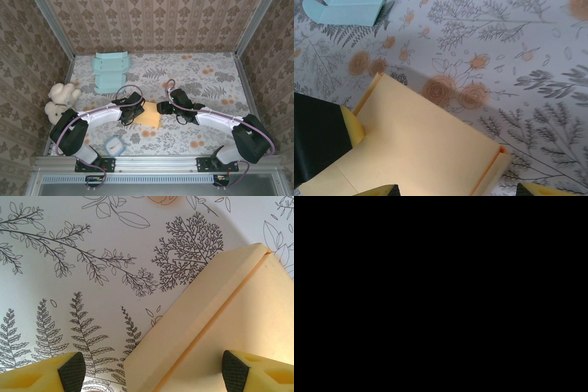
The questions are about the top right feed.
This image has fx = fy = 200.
In this picture, the blue box at x=349, y=10 is left of the gripper or right?
Left, as far as I can tell.

What is the forward (approach-axis) distance from the jaw tips to the blue box at x=349, y=10 (meters)?
The blue box at x=349, y=10: 0.307 m.

